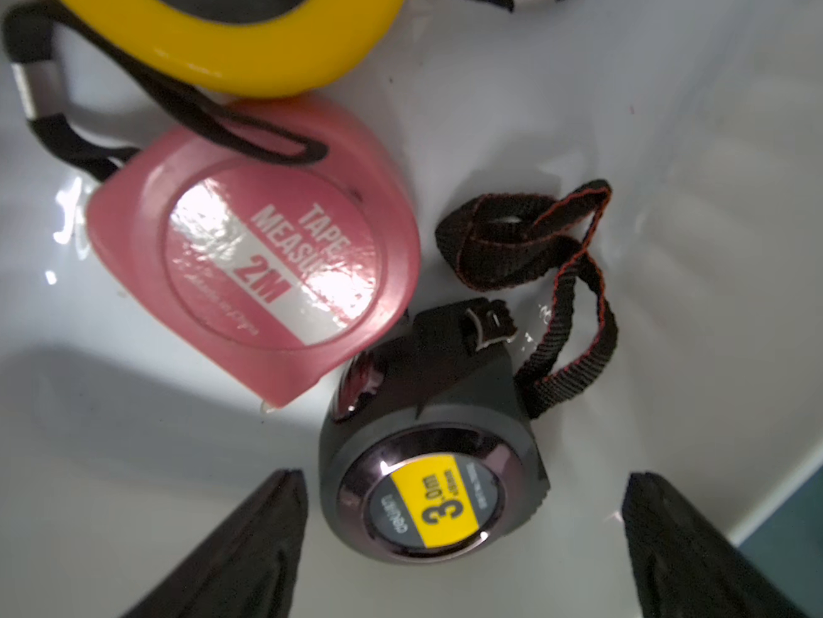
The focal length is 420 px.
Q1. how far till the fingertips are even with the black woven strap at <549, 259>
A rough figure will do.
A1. 36 mm

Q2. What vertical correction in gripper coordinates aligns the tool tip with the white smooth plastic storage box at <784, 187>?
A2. up 60 mm

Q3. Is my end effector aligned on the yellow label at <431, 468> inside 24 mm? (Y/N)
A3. Y

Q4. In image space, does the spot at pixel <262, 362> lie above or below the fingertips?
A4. above

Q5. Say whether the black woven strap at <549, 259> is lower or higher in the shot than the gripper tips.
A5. higher

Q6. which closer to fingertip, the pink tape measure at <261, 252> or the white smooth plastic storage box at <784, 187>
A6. the pink tape measure

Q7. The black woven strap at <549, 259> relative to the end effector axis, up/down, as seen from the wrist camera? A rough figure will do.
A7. up 38 mm

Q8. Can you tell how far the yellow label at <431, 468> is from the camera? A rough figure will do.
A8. 96 mm

